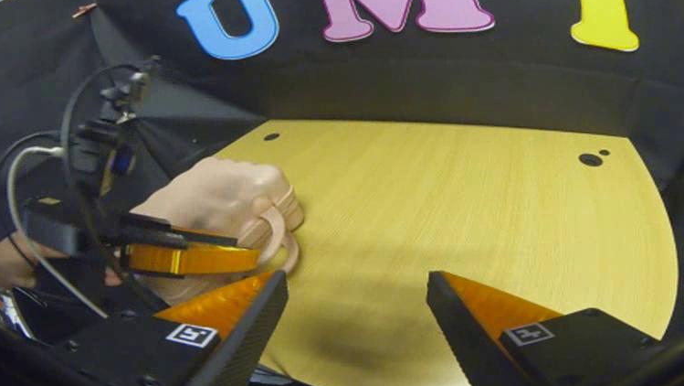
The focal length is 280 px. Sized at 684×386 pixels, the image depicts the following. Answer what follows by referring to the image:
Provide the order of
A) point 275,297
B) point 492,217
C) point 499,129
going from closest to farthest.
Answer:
point 275,297 < point 492,217 < point 499,129

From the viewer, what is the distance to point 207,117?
0.873 metres

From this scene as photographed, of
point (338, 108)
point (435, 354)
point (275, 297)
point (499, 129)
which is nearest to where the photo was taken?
point (275, 297)

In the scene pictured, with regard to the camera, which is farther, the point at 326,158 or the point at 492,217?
the point at 326,158

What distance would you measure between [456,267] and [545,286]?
0.148 meters

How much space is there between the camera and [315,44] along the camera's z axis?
1.890 feet

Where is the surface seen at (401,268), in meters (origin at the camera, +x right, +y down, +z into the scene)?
(0.085, 0.124, 0.382)

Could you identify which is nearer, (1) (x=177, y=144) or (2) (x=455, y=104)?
(2) (x=455, y=104)

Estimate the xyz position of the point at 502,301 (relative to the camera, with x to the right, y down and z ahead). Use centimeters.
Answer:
(7.3, 5.8, 10.1)

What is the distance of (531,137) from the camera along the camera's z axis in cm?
52.9

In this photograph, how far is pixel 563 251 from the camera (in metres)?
0.306

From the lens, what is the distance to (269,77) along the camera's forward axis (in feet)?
2.369

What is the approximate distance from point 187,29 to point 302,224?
78.0 cm

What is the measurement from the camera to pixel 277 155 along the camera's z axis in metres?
0.741

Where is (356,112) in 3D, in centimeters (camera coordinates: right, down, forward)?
(4.0, -24.9, 73.5)

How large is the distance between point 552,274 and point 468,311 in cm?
32.2

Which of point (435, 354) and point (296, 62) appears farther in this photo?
point (296, 62)

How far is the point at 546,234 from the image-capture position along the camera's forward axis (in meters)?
0.343

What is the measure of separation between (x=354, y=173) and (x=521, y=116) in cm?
43.5

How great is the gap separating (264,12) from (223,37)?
18.0 centimetres

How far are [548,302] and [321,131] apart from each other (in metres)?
0.723

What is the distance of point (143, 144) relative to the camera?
84.8cm

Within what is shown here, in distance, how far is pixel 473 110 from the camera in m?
0.579
